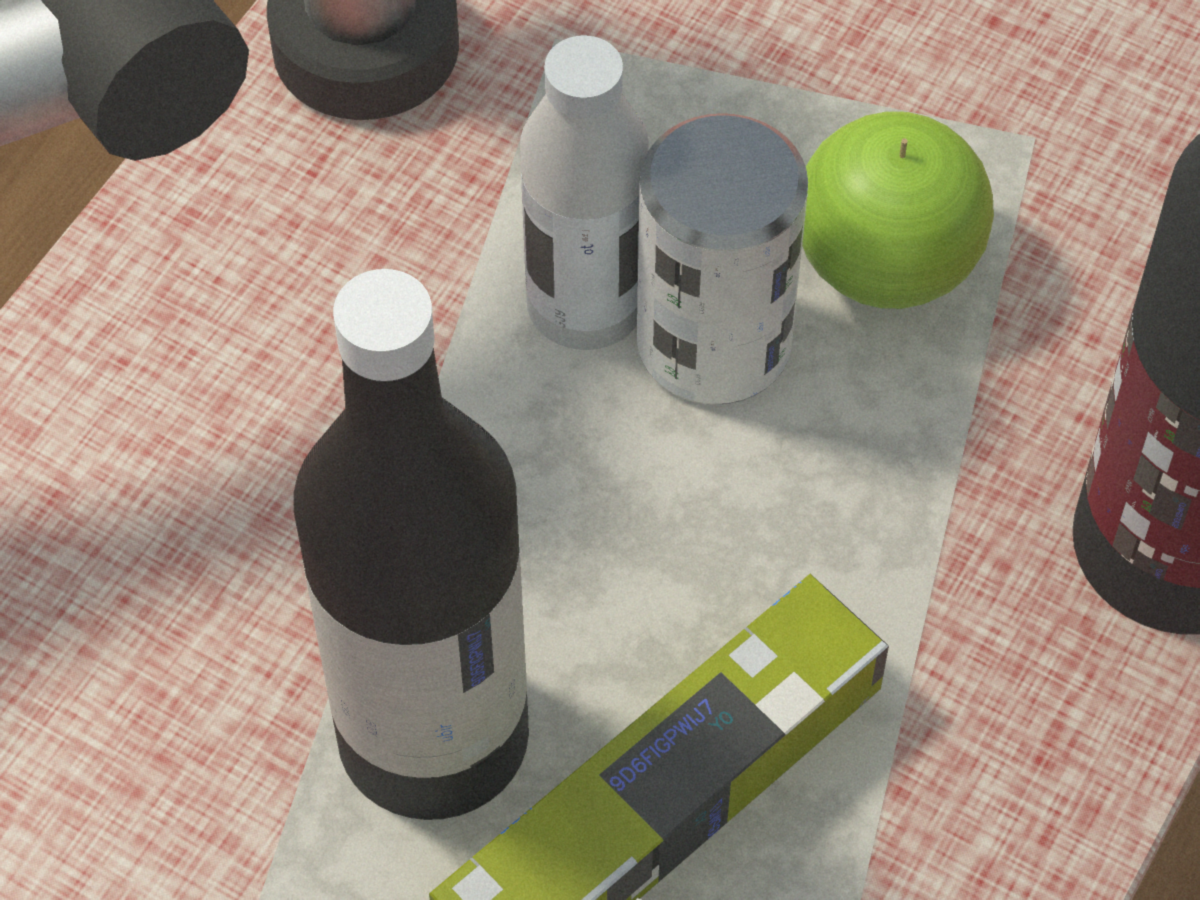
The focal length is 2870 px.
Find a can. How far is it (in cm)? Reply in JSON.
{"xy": [719, 256], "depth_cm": 111.3}
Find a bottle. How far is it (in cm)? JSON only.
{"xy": [413, 569], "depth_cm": 94.9}
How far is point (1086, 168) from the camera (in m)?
1.275
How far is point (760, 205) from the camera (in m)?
1.115
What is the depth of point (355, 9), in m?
1.246
